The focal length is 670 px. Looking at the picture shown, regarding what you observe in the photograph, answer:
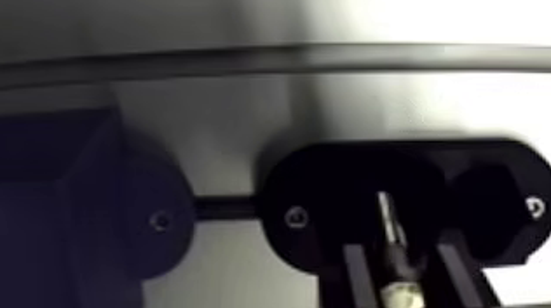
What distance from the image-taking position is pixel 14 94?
212 mm

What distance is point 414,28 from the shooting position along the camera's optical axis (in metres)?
0.207

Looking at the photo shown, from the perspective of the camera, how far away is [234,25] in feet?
0.677

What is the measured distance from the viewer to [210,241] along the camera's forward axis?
230mm

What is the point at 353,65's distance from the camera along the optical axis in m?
0.217

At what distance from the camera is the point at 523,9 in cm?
20.6

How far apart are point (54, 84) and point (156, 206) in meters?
0.053

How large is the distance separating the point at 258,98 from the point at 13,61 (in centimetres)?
8.2

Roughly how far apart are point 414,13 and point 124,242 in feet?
0.384

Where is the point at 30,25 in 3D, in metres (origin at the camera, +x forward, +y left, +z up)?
(0.204, 0.079, 0.043)

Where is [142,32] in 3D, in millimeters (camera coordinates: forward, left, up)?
(206, 42, 39)

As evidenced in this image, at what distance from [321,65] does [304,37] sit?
0.043ft

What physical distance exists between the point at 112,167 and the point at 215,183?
0.038 meters

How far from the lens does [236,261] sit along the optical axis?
233mm

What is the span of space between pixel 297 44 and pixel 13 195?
101 mm

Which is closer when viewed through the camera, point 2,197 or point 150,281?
point 2,197

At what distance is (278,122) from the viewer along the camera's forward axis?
21.7 cm

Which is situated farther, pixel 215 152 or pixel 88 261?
pixel 215 152

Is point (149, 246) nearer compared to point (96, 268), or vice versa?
point (96, 268)

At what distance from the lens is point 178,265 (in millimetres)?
233

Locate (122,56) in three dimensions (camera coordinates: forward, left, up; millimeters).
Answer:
(216, 50, 33)

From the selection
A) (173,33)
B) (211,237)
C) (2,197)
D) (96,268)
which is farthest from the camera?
(211,237)

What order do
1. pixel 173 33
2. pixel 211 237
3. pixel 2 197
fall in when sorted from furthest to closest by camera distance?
1. pixel 211 237
2. pixel 173 33
3. pixel 2 197
